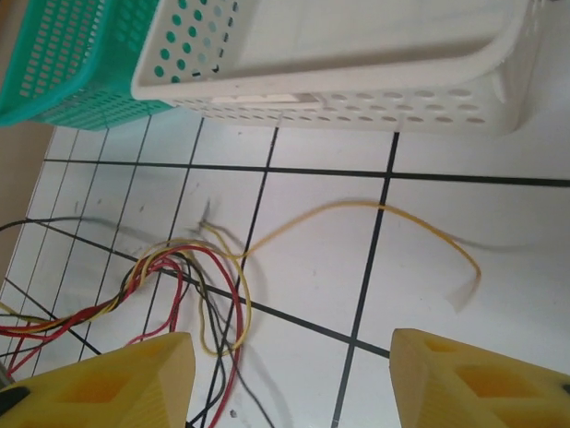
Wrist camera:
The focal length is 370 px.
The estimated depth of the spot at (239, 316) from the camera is 26.2 centimeters.
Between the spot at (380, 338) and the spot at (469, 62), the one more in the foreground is the spot at (469, 62).
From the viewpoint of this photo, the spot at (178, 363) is 8.1 centimeters away.
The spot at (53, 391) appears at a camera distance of 6.3 centimeters.
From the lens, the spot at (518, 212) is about 17.4 centimeters away.
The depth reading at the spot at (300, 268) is 24.2 centimeters.
